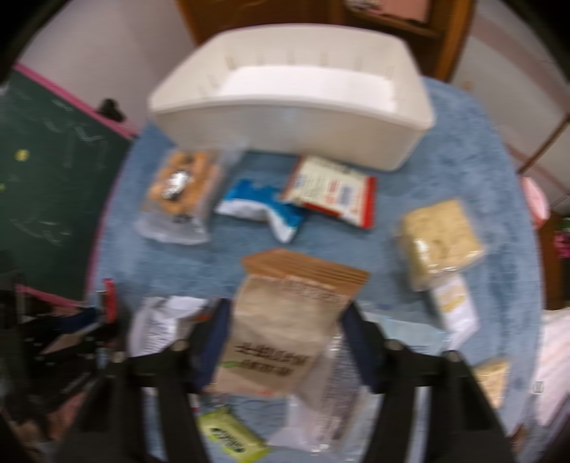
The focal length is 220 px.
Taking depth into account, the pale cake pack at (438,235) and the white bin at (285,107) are 16 centimeters apart.
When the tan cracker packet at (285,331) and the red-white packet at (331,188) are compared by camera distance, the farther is the red-white packet.
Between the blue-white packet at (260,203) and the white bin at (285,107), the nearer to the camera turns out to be the white bin.
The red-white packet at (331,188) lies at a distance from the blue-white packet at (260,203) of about 7 centimeters.
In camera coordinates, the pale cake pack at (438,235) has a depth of 14 centimeters.
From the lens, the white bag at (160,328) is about 15 centimeters away.
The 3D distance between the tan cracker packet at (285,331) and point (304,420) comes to 9 centimeters.
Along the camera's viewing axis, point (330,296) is 11 centimeters out.
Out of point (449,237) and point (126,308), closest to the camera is point (449,237).
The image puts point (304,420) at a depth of 13 centimeters.
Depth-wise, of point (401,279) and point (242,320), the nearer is point (242,320).
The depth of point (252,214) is 20 centimeters.
